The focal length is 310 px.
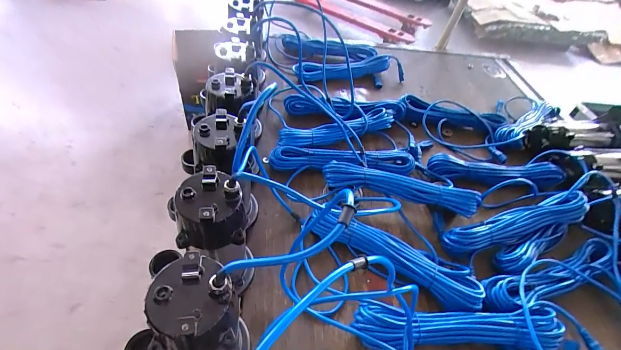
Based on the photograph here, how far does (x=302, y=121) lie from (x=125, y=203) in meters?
1.133

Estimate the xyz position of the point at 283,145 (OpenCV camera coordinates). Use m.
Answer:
(-0.066, -0.072, 0.766)

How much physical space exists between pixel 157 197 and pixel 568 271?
163.0 cm

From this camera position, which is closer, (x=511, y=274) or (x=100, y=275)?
(x=511, y=274)

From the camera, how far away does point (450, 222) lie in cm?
76.0

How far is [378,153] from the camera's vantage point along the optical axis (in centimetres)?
80.0

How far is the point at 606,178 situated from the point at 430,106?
0.489 meters

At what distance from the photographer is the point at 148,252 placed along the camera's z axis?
1.434m

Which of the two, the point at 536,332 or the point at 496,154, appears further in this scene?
the point at 496,154

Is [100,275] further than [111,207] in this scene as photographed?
No

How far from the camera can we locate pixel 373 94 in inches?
43.90

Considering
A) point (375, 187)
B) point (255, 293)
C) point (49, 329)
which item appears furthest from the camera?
point (49, 329)

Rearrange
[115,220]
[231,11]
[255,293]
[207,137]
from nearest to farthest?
[207,137]
[255,293]
[231,11]
[115,220]

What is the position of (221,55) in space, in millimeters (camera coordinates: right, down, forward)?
(-195, -262, 687)

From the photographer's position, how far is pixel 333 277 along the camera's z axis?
0.910 feet

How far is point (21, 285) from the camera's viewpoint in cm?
127.3

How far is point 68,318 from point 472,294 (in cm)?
142.6

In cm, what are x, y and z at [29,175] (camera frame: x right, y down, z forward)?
(-148.8, 0.1, 165.9)

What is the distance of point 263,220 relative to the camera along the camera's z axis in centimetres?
66.0

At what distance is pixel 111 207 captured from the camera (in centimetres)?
154.8

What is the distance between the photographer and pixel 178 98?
1.835 metres

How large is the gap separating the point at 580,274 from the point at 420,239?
32.0 centimetres

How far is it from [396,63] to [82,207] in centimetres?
159.1
